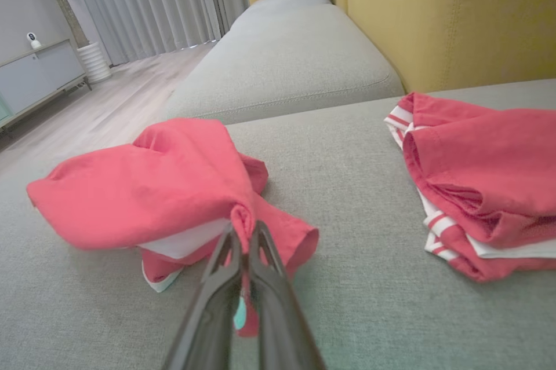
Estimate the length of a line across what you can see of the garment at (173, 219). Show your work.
Physical size ≈ 11.7 cm
Opposite edges: (161, 122), (180, 273)
Apparent size = √((180 - 161)² + (273 - 122)²) = 152 px
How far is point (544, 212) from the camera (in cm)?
14.7
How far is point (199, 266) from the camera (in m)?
0.22
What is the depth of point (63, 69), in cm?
257.6
